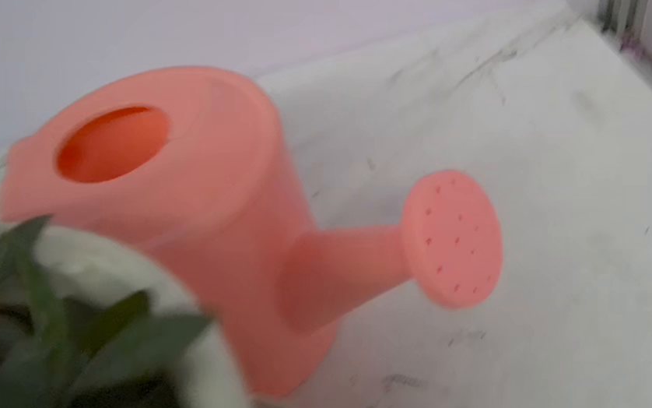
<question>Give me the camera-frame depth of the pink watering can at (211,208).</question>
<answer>18.7 cm</answer>
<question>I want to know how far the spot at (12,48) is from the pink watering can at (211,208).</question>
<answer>28.0 cm</answer>
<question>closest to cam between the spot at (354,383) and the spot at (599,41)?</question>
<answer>the spot at (354,383)</answer>
